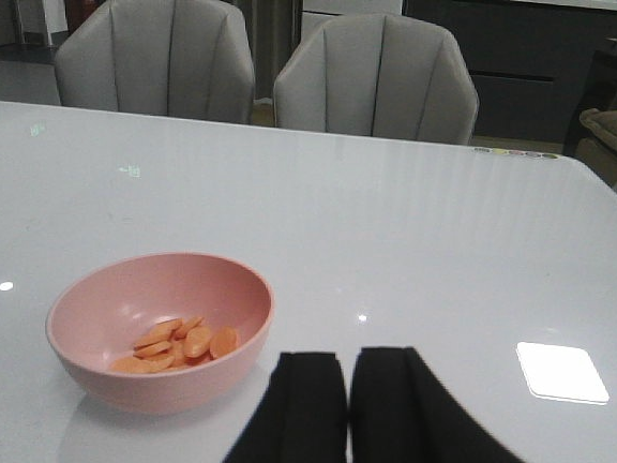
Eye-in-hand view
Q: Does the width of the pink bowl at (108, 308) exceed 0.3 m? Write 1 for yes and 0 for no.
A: 0
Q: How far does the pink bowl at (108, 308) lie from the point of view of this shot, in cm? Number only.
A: 36.9
